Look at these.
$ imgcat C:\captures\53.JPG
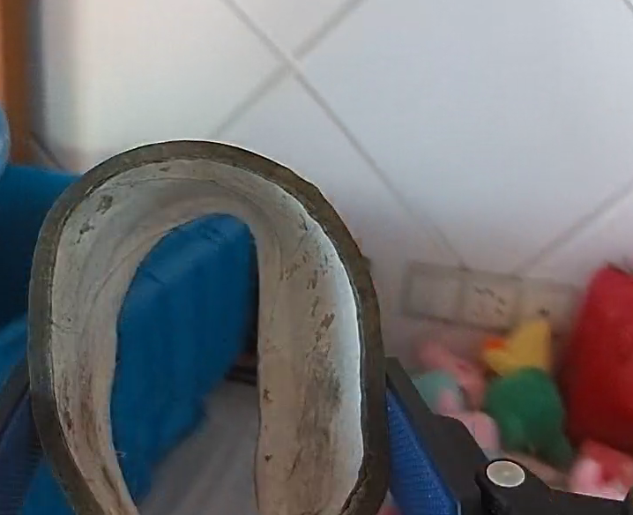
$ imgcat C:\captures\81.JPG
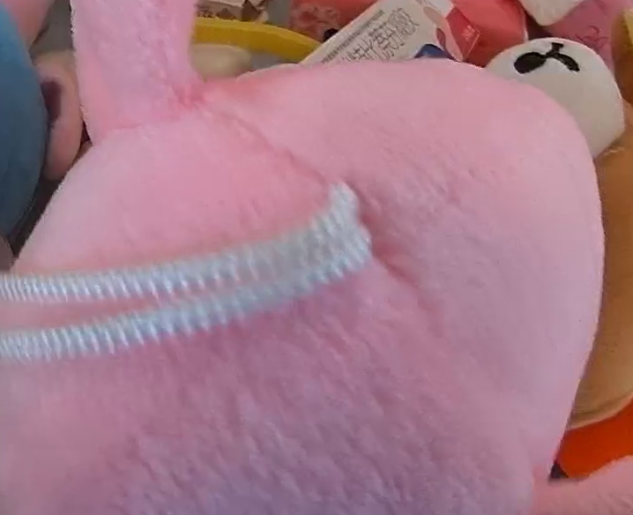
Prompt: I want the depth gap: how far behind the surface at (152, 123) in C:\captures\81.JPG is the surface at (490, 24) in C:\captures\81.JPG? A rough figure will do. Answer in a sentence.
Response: The depth of the surface at (490, 24) in C:\captures\81.JPG minus the depth of the surface at (152, 123) in C:\captures\81.JPG comes out to 16 cm.

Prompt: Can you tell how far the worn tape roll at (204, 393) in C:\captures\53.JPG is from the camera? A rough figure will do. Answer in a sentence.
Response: Relative to the camera, the worn tape roll at (204, 393) in C:\captures\53.JPG sits at a depth of 55 cm.

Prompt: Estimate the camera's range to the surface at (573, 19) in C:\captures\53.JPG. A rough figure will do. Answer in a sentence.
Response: By my estimate, the surface at (573, 19) in C:\captures\53.JPG is 60 cm from the camera.

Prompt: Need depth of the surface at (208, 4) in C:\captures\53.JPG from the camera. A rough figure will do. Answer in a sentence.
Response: The z-distance from the camera to the surface at (208, 4) in C:\captures\53.JPG is 69 cm.

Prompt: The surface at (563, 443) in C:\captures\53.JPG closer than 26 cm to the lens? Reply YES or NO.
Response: NO

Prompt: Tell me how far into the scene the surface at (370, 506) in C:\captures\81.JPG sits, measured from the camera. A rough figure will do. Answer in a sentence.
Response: The depth of the surface at (370, 506) in C:\captures\81.JPG is 6 cm.

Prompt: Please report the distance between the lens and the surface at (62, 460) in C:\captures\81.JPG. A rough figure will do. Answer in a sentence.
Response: The range from the camera to the surface at (62, 460) in C:\captures\81.JPG is 5 cm.

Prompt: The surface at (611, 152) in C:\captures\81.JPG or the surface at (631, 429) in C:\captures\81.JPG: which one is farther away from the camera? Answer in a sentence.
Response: Between the surface at (631, 429) in C:\captures\81.JPG and the surface at (611, 152) in C:\captures\81.JPG, the one that lies farther from the camera is the surface at (631, 429) in C:\captures\81.JPG.

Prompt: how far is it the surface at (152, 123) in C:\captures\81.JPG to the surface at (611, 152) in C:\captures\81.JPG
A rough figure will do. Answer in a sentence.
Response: The distance of the surface at (152, 123) in C:\captures\81.JPG from the surface at (611, 152) in C:\captures\81.JPG is about 11 cm.

